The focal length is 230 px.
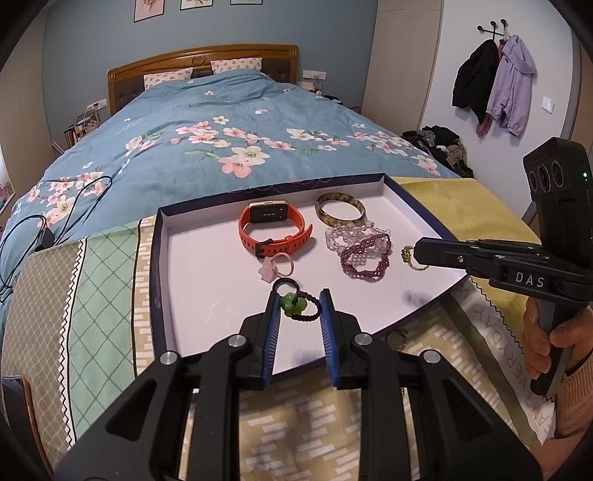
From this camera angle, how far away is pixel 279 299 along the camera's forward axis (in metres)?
0.116

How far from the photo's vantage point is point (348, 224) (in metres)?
0.247

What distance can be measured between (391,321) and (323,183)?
181 mm

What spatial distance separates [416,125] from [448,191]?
5.889 feet

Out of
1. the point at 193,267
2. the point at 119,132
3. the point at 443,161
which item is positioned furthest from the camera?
the point at 443,161

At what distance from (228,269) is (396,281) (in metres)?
0.161

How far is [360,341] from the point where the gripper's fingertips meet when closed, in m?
0.058

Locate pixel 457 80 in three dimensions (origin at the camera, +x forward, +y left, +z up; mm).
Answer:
(1033, -1152, 1150)

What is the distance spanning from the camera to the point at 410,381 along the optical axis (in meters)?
0.063

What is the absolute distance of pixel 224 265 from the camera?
7.97 inches

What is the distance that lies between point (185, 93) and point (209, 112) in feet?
2.585

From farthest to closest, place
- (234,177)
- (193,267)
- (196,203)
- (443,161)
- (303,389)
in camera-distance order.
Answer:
1. (443,161)
2. (234,177)
3. (196,203)
4. (193,267)
5. (303,389)

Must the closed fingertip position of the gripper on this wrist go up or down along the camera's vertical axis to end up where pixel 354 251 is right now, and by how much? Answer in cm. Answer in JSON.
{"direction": "up", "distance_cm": 2.2}

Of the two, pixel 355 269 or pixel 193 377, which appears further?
pixel 355 269

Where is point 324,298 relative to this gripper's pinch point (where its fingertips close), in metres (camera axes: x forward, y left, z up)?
(-0.017, -0.014, 0.005)

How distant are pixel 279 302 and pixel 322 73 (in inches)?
99.97

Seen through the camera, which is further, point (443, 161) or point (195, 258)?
point (443, 161)

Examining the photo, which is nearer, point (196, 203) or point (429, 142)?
point (196, 203)

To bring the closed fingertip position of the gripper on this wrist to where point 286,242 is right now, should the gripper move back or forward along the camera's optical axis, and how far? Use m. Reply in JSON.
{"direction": "forward", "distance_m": 0.076}

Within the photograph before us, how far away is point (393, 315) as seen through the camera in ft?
0.587

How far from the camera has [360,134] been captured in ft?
2.759

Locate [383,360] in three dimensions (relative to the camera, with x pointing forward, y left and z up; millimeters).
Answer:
(66, -29, -42)

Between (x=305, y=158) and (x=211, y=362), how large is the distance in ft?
1.788

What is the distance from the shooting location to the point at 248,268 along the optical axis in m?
0.203

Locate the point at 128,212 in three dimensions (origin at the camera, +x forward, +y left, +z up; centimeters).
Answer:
(32.9, 30.9, 4.7)

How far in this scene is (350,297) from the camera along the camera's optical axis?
191 mm

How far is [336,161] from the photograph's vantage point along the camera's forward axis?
0.563 metres
